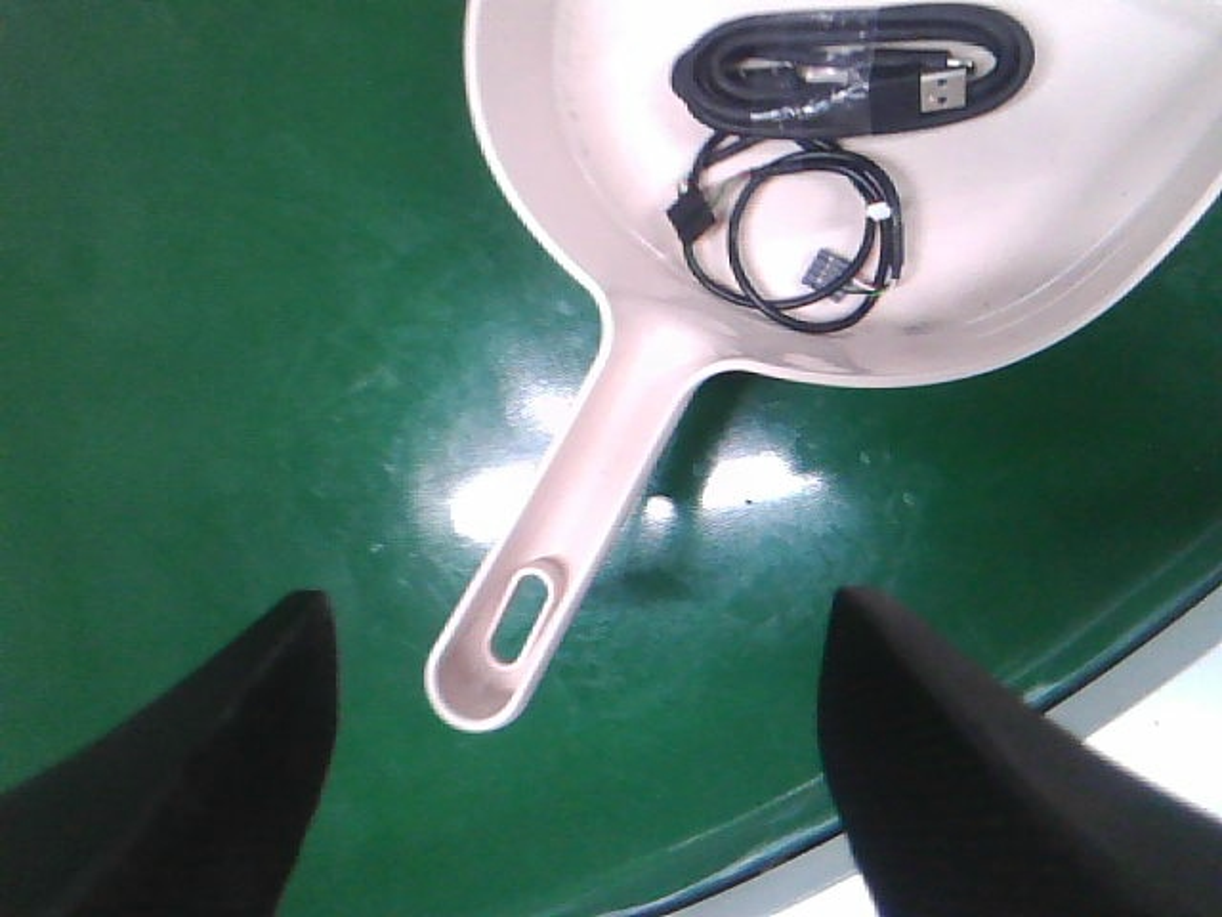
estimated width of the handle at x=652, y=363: 0.03m
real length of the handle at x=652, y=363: 0.13m
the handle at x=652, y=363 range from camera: 0.28m
